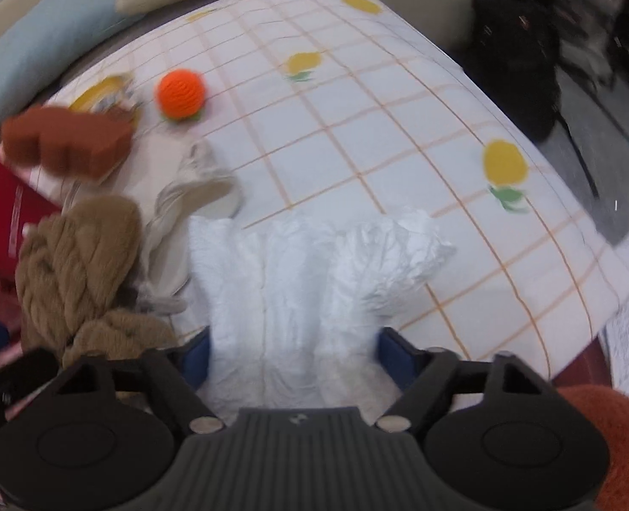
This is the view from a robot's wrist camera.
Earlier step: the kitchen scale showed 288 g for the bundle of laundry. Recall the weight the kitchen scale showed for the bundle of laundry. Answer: The kitchen scale showed 288 g.
What distance is there between the crumpled white cloth at (297, 276) and the brown towel at (74, 259)? Answer: 12.8 cm
Along the viewing direction, how far away is the brown towel at (74, 259)? Answer: 14.3 cm
whats closer to the camera the crumpled white cloth at (297, 276) or the point at (195, 191) Answer: The crumpled white cloth
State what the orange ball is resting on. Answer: The orange ball is on the white tablecloth with the grid pattern.
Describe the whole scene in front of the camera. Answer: A black gripper reaches over a table covered with a white cloth that has an orange grid and yellow fruit prints. A crumpled white item is in front of the gripper, with a twisted brown fabric item, a reddish-brown block and an orange textured ball to the left. A light blue cushion-like item is at the top left, and a black bag is at the top right.
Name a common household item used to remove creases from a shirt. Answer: A clothes iron.
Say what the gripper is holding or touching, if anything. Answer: The gripper has a crumpled white item between its blue-tipped fingers.
Work out how far the point at (195, 191) is from pixel (194, 243). Answer: 7.0 cm
